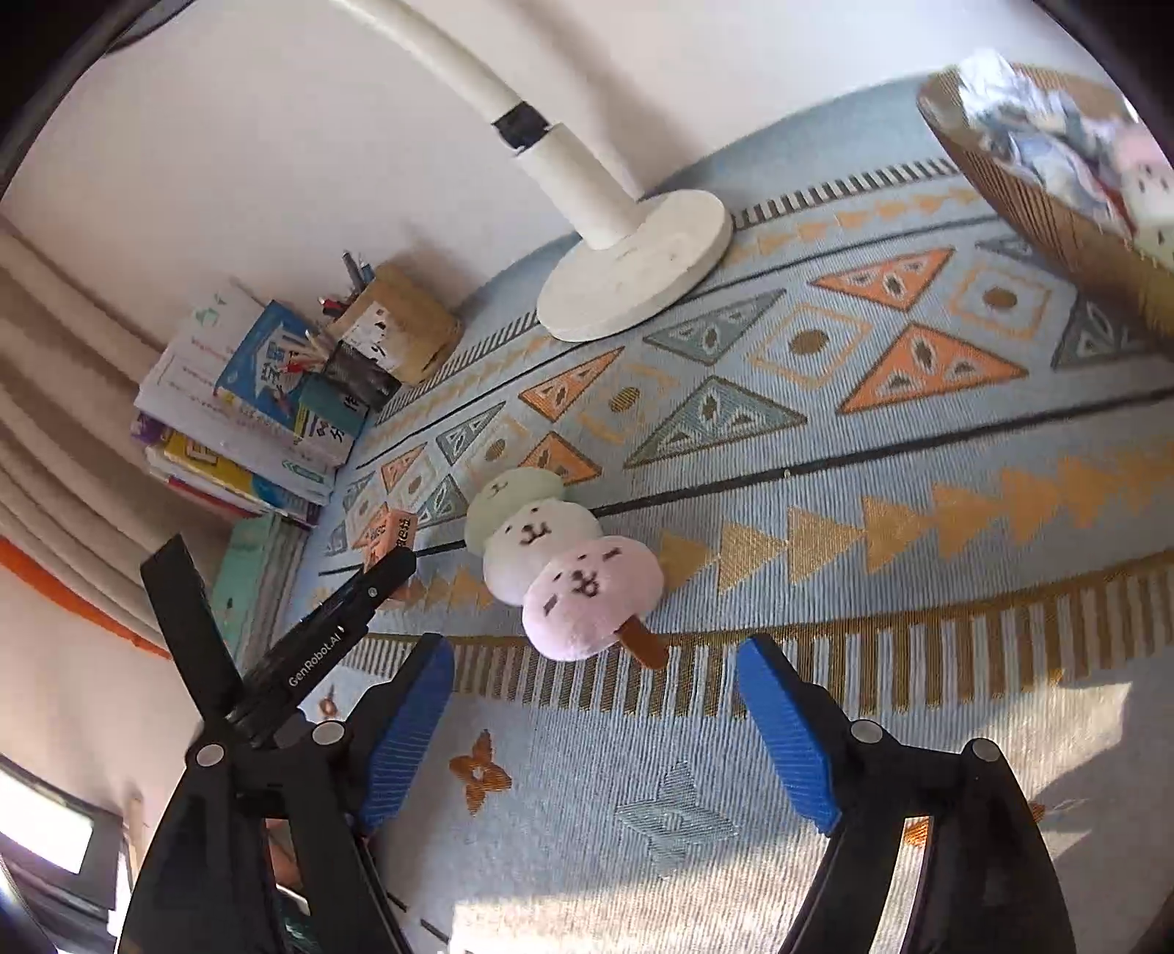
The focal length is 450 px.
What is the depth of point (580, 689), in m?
0.175
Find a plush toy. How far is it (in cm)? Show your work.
Location: (588, 597)
Edge pixels: (595, 539), (595, 654)
Size in the image = 654 − 539 = 115 px
Physical size ≈ 3.9 cm
Depth = focal length × physical size ÷ size in the image = 450 × 3.9 ÷ 115 = 15.3 cm
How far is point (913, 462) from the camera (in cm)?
12.8
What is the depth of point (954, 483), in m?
0.116
